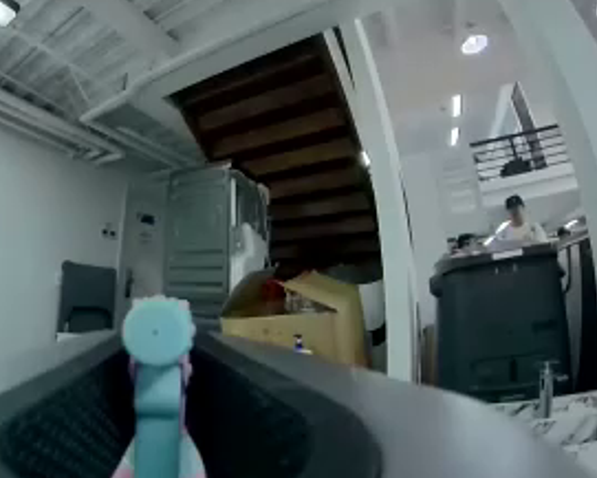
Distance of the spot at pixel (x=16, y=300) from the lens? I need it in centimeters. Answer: 208.1 cm
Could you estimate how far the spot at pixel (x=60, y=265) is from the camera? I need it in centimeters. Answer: 251.6 cm
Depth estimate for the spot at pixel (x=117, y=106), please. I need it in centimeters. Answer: 214.9 cm
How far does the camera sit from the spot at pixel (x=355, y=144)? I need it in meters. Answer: 2.546 m
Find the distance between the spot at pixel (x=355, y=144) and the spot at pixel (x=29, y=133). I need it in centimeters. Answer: 275.9 cm
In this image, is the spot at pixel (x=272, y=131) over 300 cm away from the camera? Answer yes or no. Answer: no
